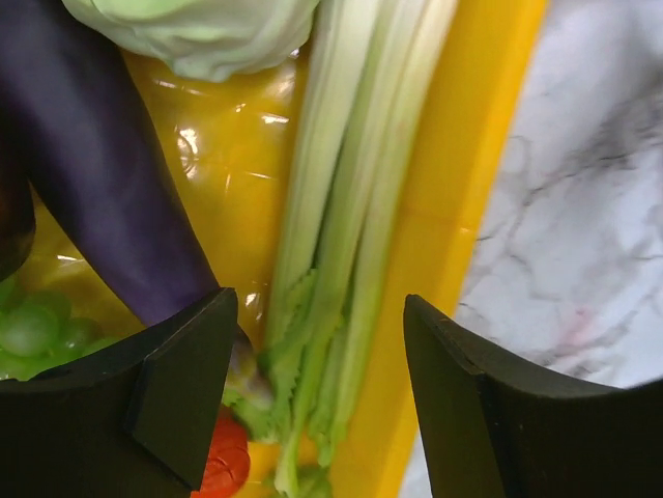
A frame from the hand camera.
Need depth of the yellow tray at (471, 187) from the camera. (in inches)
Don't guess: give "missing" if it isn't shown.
Roughly 6.0 inches.
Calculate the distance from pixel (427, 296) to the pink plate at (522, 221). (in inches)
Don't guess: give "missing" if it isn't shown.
missing
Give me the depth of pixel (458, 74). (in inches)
Roughly 6.5 inches.
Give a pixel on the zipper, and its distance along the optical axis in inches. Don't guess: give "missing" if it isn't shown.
missing
